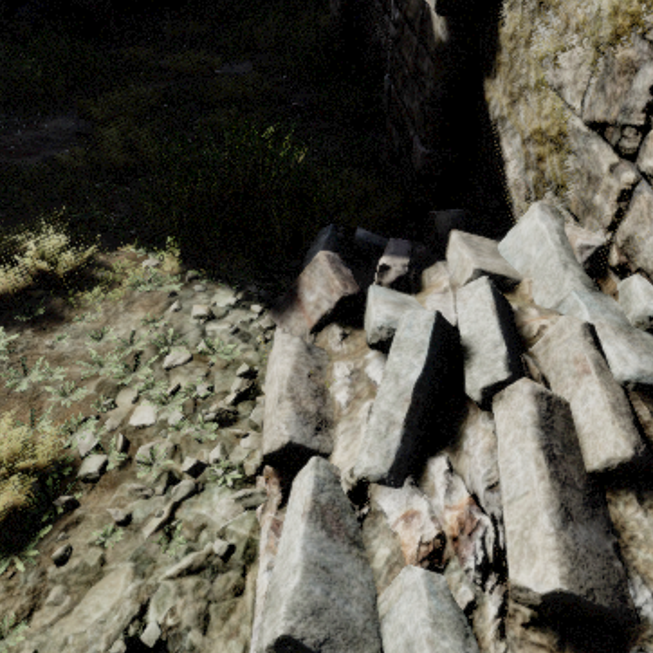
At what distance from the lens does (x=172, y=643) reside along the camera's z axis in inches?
81.2

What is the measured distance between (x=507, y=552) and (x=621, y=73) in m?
1.97

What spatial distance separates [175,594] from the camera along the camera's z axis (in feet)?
7.17

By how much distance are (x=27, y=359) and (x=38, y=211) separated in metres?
1.90

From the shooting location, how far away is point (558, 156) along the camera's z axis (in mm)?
2976

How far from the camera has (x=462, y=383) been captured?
2.52 meters

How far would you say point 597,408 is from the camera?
2116 mm

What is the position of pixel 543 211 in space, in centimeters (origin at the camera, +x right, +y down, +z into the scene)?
(113, -62, 305)

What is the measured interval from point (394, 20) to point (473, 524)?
4.18m

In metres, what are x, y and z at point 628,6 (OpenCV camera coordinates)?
(1.22, -1.31, 2.25)

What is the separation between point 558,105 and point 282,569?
2.48 metres

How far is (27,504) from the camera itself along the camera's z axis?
2.34 meters

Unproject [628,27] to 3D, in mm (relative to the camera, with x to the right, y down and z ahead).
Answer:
(1224, -1226, 2272)

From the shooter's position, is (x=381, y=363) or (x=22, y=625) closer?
(x=22, y=625)

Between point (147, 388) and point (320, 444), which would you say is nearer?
point (320, 444)

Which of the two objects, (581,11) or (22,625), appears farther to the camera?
(581,11)

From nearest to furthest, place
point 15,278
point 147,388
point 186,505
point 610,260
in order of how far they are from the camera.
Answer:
point 186,505
point 610,260
point 147,388
point 15,278

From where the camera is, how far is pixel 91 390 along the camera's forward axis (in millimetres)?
2953

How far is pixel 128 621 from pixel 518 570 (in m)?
1.29

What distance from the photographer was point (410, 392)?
233cm

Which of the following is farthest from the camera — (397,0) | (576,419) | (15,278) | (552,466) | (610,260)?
(397,0)

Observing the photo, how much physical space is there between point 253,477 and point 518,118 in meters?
2.47

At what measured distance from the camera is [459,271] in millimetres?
3171
